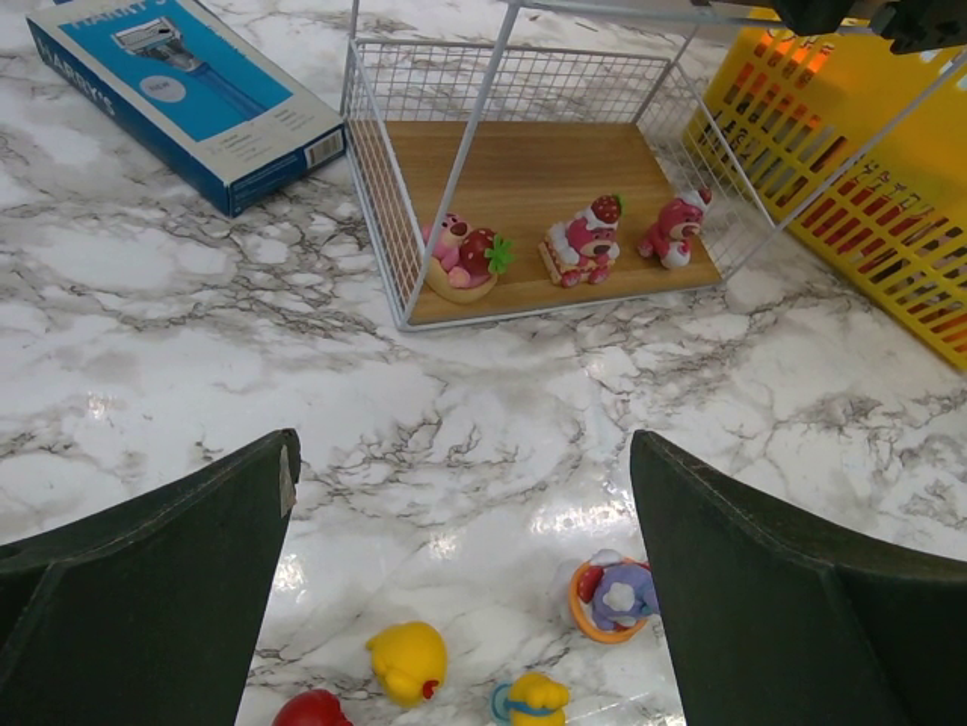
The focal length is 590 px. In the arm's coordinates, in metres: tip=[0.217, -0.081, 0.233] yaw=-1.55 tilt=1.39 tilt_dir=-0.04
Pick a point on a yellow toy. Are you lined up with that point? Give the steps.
Yellow toy: pixel (408, 651)
Spot straight below the gripper: (363, 587)
Error right in the picture ≈ 0.019 m
Error up in the picture ≈ -0.035 m
Picture right, in the arm's axes = (cos(yaw), sin(yaw)) = (cos(-1.55), sin(-1.55)) = (0.021, -1.000)
Picture up, in the arm's axes = (-sin(yaw), cos(yaw)) = (1.000, 0.021)
Move = error right × picture right + error up × picture up = 0.019 × (0.021, -1.000) + (-0.035) × (1.000, 0.021) = (-0.035, -0.020) m
Target = tip + move = (0.217, -0.081) + (-0.035, -0.020) = (0.182, -0.101) m
Distance to move = √((-0.035)² + (-0.020)²) = 0.040 m
Lined up (within 0.02 m)? 0.040 ≥ 0.02, so no
